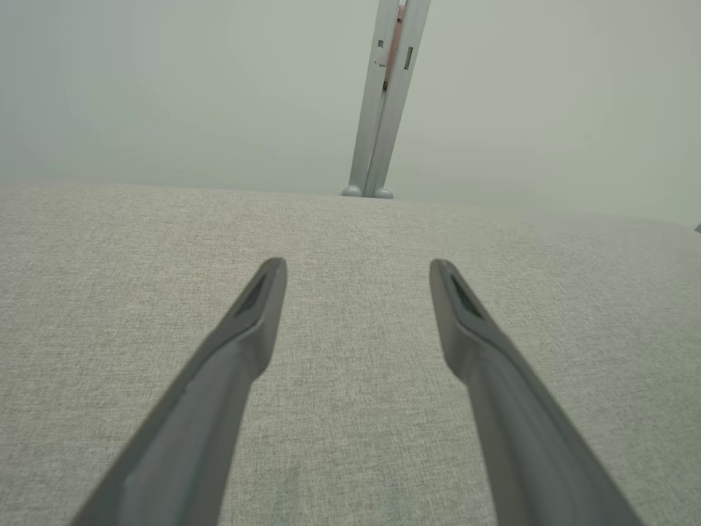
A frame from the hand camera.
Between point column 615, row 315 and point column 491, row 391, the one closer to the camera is point column 491, row 391.
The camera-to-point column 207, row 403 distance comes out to 6.4 cm.
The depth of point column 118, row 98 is 54.9 cm.
